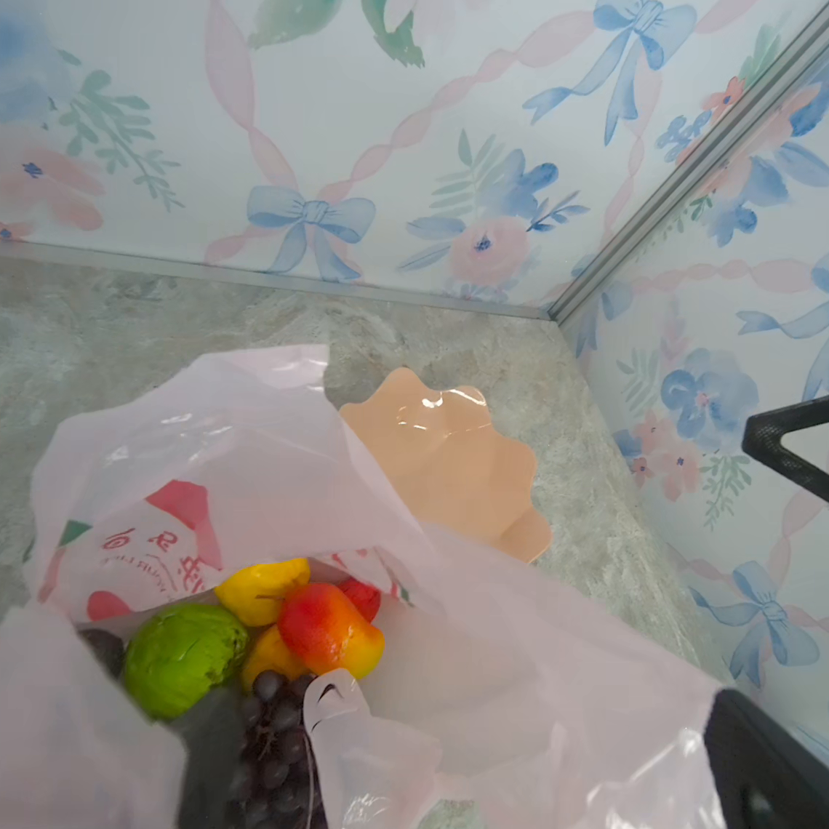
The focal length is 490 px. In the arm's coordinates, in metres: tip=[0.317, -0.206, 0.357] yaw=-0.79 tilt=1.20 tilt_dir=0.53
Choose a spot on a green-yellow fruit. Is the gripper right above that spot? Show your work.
Green-yellow fruit: pixel (186, 649)
Spot straight below the gripper: (200, 799)
Offset right in the picture ≈ -0.040 m
Offset up in the picture ≈ 0.066 m
Picture right, in the arm's axes = (cos(yaw), sin(yaw)) = (cos(-0.79), sin(-0.79)) = (0.704, -0.710)
Picture up, in the arm's axes = (-sin(yaw), cos(yaw)) = (0.710, 0.704)
Move = offset right * picture right + offset up * picture up = -0.040 * (0.704, -0.710) + 0.066 * (0.710, 0.704) = (0.019, 0.075) m
Target = tip + move = (0.317, -0.206) + (0.019, 0.075) = (0.336, -0.131) m
Length of the move = sqrt(0.019^2 + 0.075^2) = 0.077 m
Lined up (within 0.02 m)? 0.077 >= 0.02, so no
